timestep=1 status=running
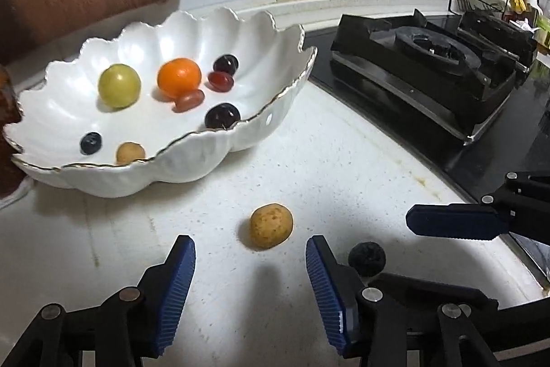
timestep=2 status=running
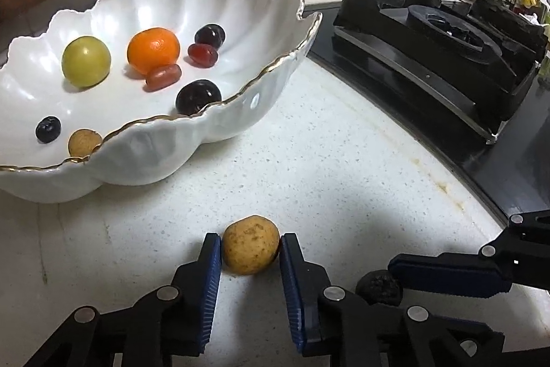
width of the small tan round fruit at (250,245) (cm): 2.4
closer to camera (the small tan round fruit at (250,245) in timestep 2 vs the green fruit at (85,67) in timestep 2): small tan round fruit
